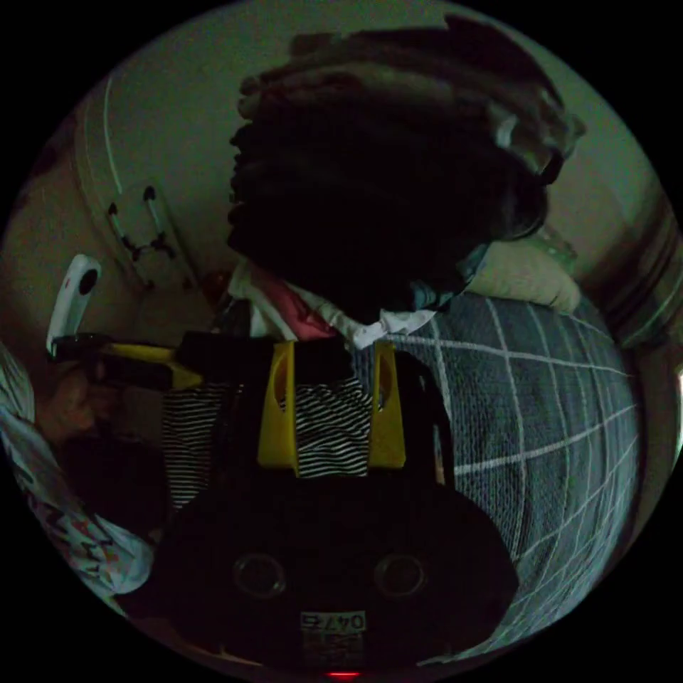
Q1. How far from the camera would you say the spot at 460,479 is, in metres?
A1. 0.235 metres.

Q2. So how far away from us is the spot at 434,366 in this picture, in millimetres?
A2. 323 millimetres.

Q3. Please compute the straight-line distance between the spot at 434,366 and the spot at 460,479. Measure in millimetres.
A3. 192 millimetres.

